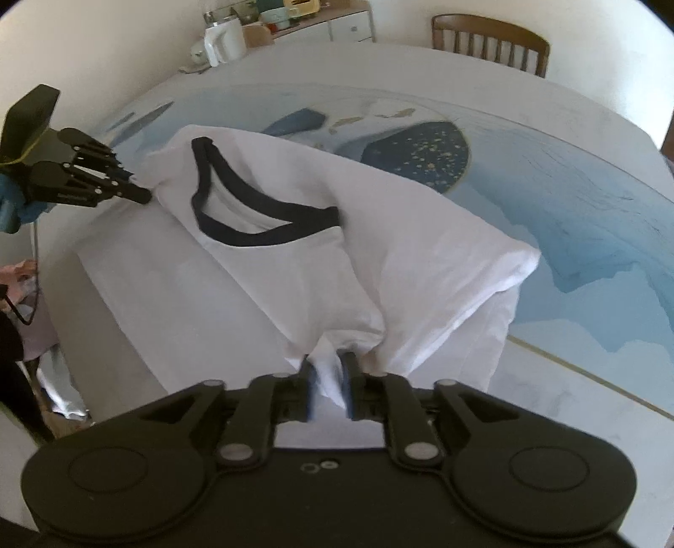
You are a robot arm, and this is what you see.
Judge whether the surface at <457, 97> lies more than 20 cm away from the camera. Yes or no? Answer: yes
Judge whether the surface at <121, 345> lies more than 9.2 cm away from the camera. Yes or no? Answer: yes
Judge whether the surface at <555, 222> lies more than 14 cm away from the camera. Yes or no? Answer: yes
